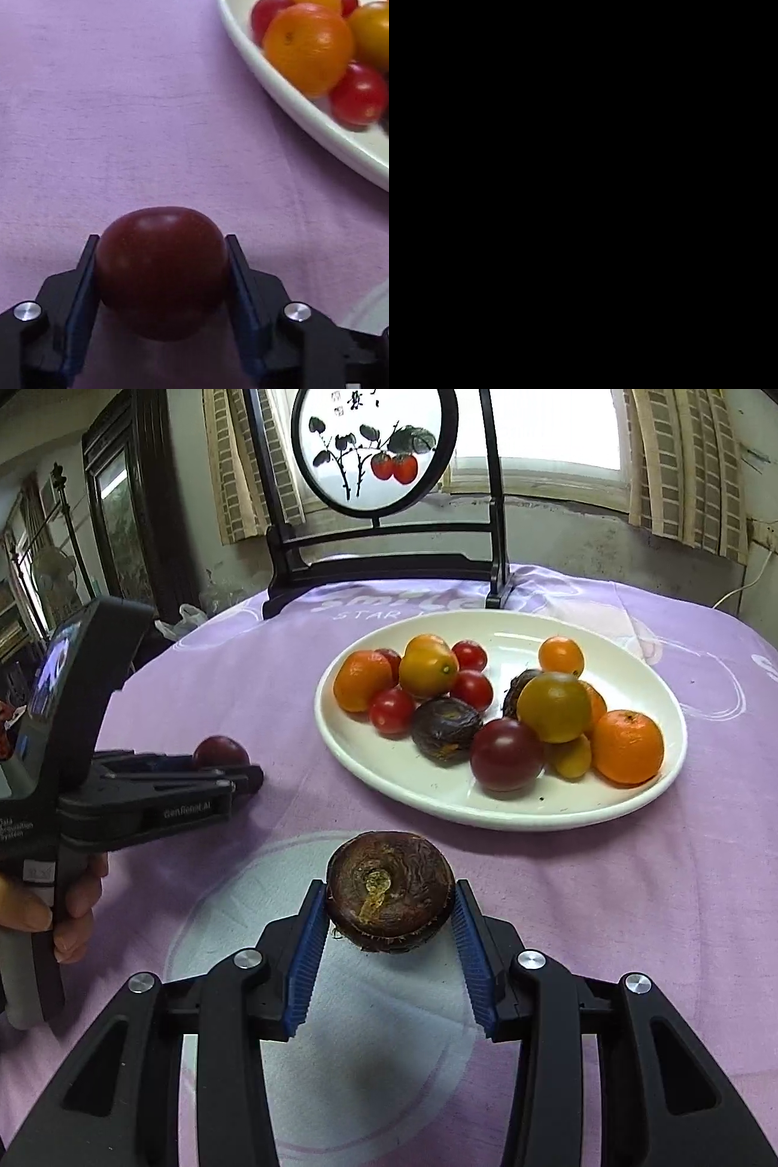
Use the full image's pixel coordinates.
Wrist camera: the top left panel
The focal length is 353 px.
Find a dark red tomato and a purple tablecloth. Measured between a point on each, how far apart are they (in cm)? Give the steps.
Dark red tomato: pixel (163, 269), depth ≈ 9.1 cm
Purple tablecloth: pixel (22, 97), depth ≈ 17.2 cm
Offset in the image plane ≈ 9.5 cm
Depth offset = 17.2 − 9.1 = 8.1 cm
Distance = √(offset in the image plane² + depth offset²) = √(9.5² + 8.1²) = 12.5 cm
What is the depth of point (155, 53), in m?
0.191
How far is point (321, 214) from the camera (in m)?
0.136
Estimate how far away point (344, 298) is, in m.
0.116
